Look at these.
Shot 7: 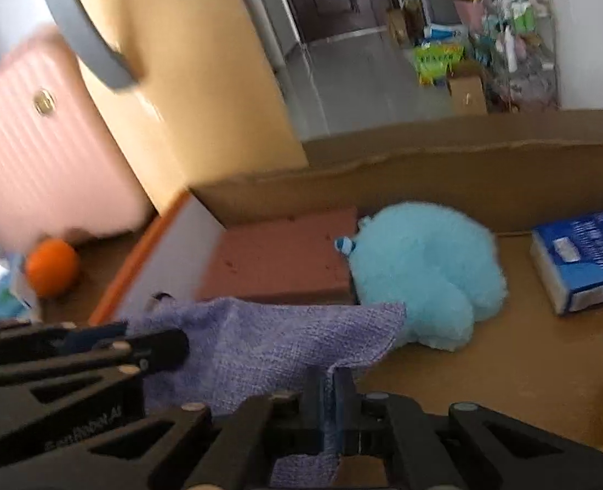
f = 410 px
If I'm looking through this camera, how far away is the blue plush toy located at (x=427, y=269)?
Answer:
19.9 cm
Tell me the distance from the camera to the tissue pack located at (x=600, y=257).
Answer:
17.6 cm
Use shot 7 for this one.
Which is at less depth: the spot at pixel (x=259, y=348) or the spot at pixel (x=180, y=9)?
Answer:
the spot at pixel (x=259, y=348)
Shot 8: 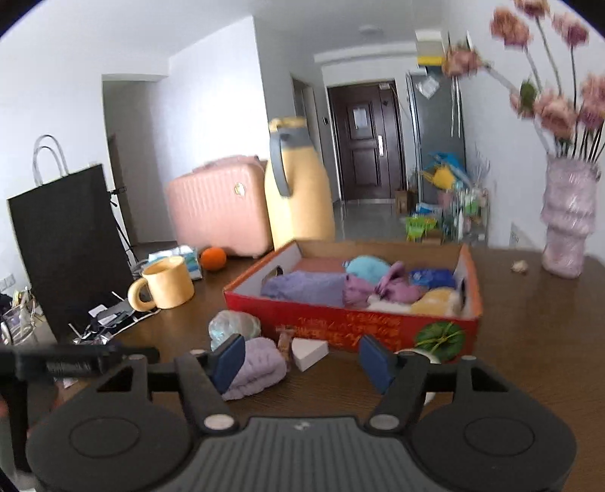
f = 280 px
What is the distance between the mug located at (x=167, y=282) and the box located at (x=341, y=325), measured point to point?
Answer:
35.3 cm
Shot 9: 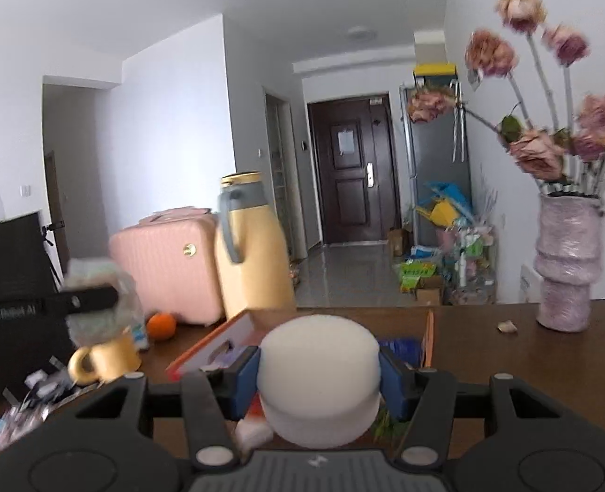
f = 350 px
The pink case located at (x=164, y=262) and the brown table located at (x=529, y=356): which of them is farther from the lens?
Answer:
the pink case
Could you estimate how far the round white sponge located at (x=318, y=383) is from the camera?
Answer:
11.9 cm
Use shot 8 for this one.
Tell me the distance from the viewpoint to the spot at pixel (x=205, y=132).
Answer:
287.4 cm
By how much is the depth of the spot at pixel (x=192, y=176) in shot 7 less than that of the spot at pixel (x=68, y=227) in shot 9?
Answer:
351.5 cm
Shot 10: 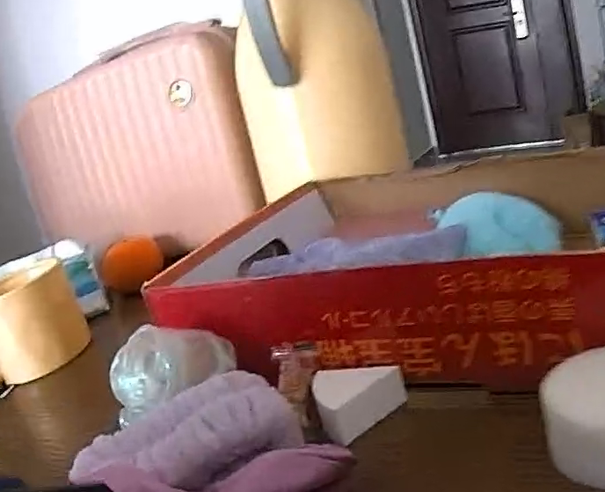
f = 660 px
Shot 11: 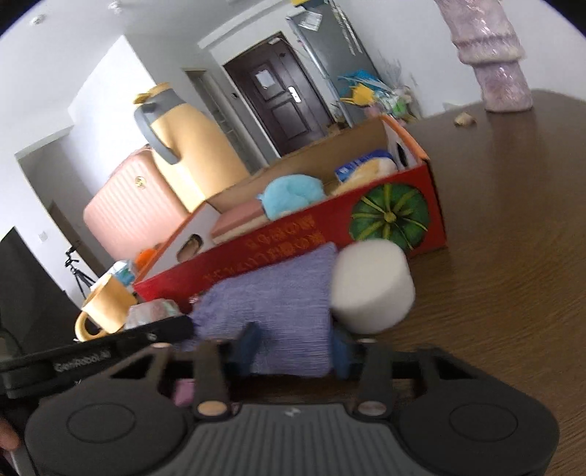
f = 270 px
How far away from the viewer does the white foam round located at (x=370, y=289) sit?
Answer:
15.1 cm
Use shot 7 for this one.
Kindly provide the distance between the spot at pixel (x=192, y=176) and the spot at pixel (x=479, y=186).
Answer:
19.6 cm
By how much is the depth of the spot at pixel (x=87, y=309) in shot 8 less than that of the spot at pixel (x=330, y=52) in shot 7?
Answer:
327.0 cm
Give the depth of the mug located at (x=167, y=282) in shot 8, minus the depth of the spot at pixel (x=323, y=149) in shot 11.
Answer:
12.5 cm
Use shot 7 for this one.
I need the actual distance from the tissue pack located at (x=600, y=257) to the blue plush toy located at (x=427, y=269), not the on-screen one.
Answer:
9.9 cm
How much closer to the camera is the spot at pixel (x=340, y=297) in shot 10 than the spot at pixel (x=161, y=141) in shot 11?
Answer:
5.9 cm
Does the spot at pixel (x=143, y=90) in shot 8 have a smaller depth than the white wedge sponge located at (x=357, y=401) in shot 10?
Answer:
no
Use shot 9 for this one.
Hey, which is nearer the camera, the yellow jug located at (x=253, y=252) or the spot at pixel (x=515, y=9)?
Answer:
the spot at pixel (x=515, y=9)
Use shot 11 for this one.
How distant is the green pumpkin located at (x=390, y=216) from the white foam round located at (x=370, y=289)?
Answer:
5.7 cm
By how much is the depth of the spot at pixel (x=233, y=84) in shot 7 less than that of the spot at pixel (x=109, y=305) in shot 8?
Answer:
27.9 cm
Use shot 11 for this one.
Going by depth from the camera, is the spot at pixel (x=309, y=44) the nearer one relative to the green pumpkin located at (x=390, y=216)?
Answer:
no
